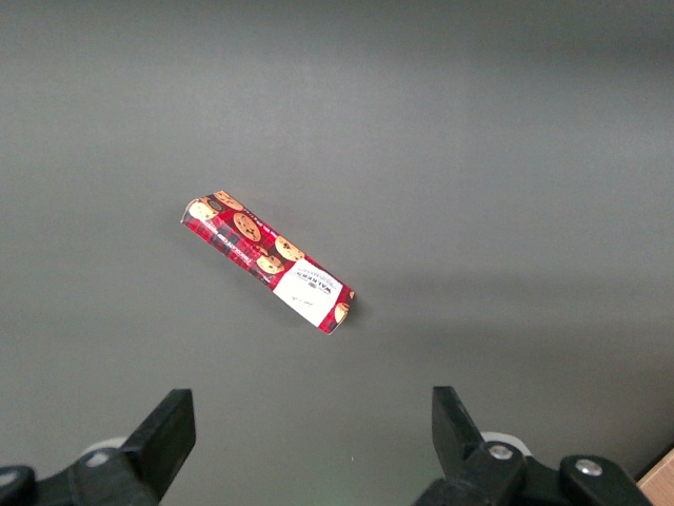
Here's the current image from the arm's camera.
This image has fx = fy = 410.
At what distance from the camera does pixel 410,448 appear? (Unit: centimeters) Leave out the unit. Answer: 64.1
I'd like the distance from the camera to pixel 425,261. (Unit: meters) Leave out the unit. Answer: 0.568
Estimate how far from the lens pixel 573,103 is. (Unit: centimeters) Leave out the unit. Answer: 52.1
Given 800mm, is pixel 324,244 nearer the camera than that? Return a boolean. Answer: True
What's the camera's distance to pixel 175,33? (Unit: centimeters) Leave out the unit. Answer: 50.4
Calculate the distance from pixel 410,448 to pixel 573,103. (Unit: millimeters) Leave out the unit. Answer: 545
